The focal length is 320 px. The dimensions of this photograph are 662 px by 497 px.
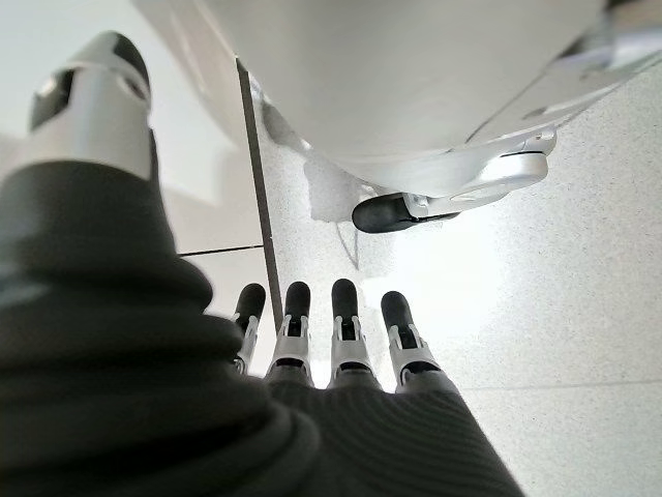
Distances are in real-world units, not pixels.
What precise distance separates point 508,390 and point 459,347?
0.091 metres

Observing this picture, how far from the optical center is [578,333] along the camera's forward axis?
0.503 metres

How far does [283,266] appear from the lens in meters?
0.618

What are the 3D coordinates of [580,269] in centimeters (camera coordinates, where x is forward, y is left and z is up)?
(50.7, -42.0, -6.1)

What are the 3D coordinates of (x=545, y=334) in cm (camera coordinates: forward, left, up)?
(51.2, -36.9, -16.3)

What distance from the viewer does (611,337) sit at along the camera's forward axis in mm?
495

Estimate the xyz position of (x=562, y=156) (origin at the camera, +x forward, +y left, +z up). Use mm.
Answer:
(521, -402, 116)

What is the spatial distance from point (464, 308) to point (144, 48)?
0.573 m

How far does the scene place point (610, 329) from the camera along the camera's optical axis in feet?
1.627

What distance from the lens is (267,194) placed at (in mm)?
632

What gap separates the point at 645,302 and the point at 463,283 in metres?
0.251

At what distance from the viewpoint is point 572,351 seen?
0.503 meters

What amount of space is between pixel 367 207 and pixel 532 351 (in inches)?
13.38

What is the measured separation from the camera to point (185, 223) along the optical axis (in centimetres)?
37.8

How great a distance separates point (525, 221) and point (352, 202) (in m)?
0.278

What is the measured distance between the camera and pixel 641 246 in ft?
1.624

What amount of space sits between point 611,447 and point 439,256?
365 mm

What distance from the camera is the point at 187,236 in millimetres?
379
